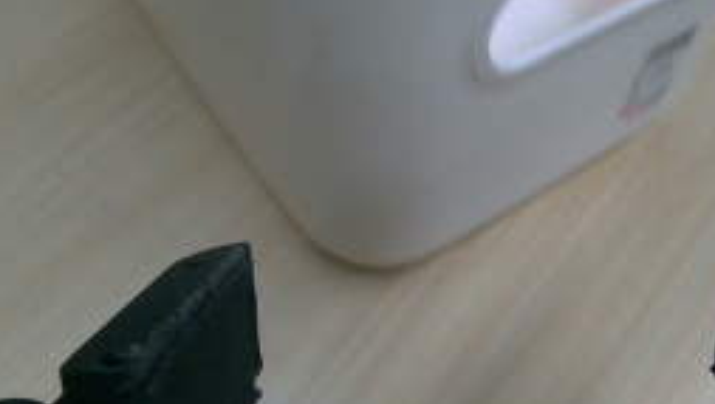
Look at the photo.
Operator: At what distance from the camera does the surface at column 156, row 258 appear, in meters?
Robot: 0.232
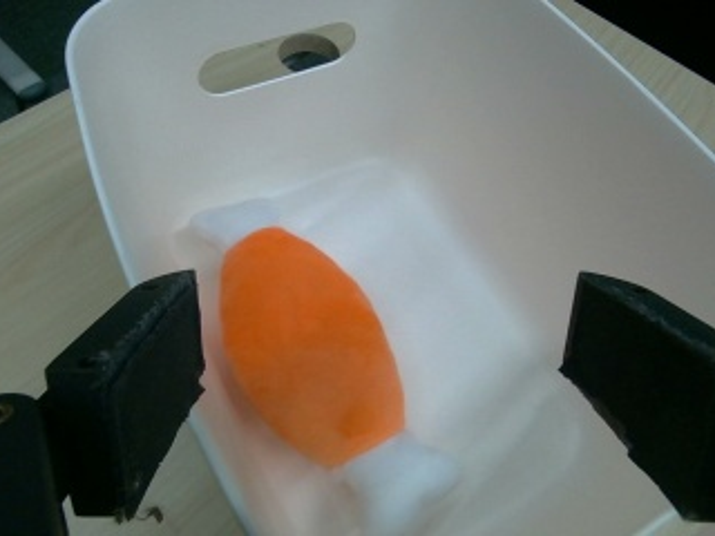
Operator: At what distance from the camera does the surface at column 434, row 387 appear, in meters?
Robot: 0.271
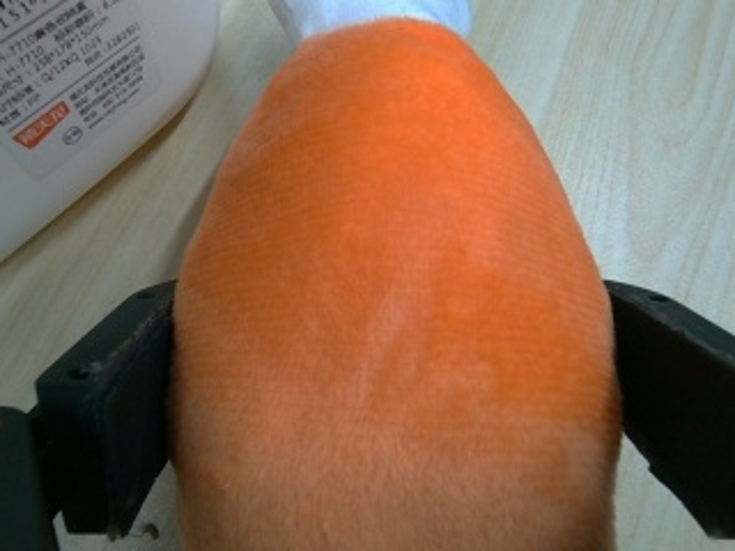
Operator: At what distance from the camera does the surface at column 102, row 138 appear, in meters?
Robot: 0.093
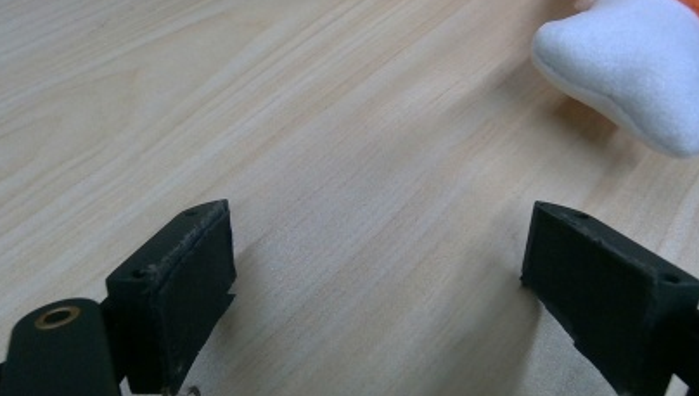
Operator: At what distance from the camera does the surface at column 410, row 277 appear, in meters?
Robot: 0.106
